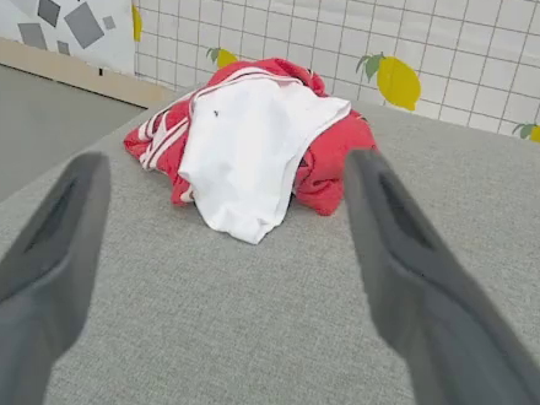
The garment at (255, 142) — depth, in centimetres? 39 cm
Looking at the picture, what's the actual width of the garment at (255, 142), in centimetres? 8 cm
